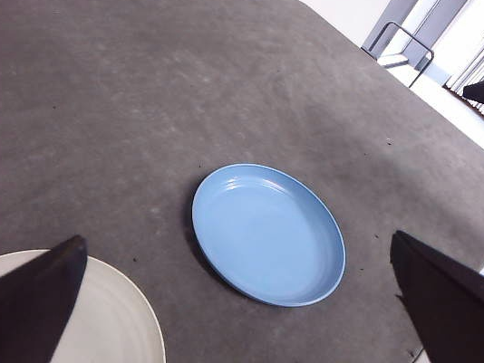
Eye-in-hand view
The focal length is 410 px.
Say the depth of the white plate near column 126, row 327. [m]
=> Roughly 0.370 m from the viewpoint.
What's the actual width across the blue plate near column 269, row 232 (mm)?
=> 197 mm or so.
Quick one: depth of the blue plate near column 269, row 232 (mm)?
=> The camera is 510 mm from the blue plate near column 269, row 232.
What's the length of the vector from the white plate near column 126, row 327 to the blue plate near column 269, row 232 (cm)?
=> 20.4 cm
